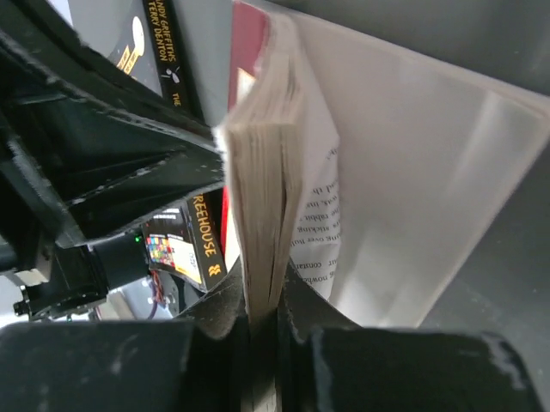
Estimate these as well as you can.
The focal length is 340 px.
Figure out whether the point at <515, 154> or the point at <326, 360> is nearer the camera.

the point at <326, 360>

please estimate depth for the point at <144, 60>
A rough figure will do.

0.23 m

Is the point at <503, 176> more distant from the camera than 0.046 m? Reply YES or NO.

YES

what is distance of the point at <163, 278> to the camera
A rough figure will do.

0.42 m

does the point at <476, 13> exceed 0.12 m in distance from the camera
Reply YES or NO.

NO

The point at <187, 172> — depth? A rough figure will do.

0.15 m

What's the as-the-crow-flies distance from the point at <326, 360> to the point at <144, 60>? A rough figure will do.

0.24 m

